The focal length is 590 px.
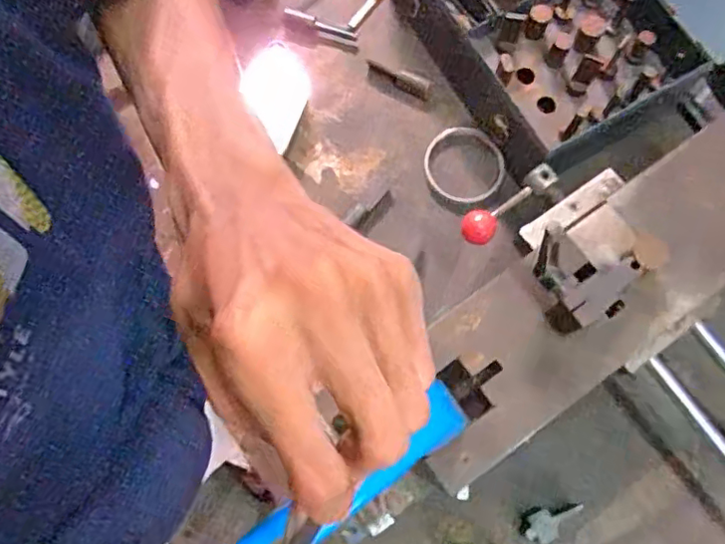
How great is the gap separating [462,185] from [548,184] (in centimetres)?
13.8

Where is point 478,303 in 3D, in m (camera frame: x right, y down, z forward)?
(0.092, 0.025, 0.465)

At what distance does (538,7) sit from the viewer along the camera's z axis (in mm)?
605

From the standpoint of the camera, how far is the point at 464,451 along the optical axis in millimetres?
435

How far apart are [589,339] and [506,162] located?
230 mm

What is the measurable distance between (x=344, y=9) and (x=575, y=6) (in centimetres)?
24.4

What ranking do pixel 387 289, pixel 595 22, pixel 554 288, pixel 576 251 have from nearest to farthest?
pixel 387 289
pixel 554 288
pixel 576 251
pixel 595 22

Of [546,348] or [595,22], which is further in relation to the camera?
[595,22]

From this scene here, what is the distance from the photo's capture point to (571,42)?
60.5 centimetres

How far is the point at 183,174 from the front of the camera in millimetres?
230

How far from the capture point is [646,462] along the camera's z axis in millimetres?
537

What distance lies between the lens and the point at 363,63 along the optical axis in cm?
64.9

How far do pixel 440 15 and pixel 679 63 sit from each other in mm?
238

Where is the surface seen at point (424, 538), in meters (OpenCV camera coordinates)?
(0.055, 0.236, 0.522)

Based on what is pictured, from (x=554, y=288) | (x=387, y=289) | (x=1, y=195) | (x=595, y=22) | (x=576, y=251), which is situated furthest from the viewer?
(x=595, y=22)

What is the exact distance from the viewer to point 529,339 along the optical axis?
458 millimetres

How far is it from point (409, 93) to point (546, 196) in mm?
211

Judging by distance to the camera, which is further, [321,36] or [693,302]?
[321,36]

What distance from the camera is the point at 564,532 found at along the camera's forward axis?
52.7 cm

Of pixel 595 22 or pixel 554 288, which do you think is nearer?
pixel 554 288

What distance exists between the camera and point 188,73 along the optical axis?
0.859 ft

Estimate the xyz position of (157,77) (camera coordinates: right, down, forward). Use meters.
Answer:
(-0.089, -0.085, 0.256)
